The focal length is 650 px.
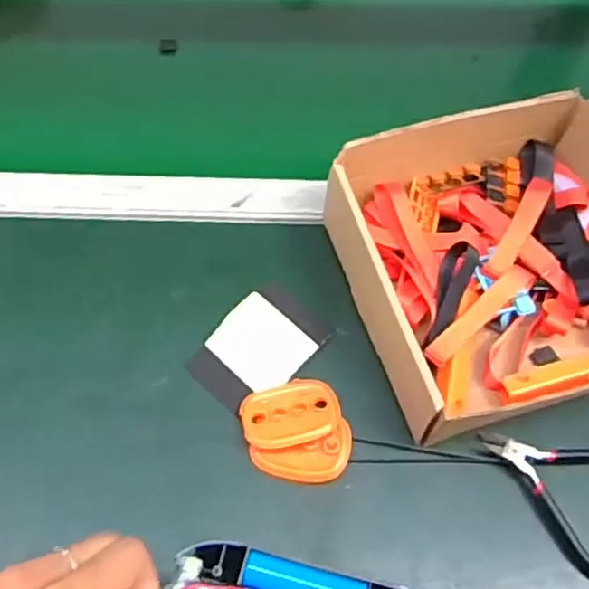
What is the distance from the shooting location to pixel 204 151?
97.7 cm

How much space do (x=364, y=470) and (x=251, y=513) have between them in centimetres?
7.6

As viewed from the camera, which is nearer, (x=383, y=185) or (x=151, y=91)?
(x=383, y=185)

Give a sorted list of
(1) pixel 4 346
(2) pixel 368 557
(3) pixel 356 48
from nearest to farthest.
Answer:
1. (2) pixel 368 557
2. (1) pixel 4 346
3. (3) pixel 356 48

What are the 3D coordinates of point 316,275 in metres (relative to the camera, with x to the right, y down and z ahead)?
(0.016, -0.014, 0.488)

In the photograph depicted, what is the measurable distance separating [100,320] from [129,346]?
0.030 metres

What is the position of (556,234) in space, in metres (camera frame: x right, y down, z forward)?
(0.188, -0.043, 0.470)

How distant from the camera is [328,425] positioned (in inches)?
16.56

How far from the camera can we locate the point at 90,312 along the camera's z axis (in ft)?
1.535

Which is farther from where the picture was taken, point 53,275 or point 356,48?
point 356,48

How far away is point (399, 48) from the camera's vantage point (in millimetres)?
844

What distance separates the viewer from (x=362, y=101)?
887 mm

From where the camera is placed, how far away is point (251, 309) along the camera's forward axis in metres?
0.470

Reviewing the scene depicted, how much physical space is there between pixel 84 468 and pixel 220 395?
0.099 metres

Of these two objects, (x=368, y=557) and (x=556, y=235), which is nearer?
(x=368, y=557)

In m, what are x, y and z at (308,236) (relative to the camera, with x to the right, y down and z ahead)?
(0.010, -0.044, 0.503)

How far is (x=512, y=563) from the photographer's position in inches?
15.44

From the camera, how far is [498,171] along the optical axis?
508mm

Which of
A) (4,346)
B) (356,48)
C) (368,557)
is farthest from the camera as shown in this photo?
(356,48)

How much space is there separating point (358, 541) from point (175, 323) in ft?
0.628

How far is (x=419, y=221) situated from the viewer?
0.489 m

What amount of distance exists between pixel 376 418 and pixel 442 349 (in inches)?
2.49

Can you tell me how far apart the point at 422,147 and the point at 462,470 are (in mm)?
232
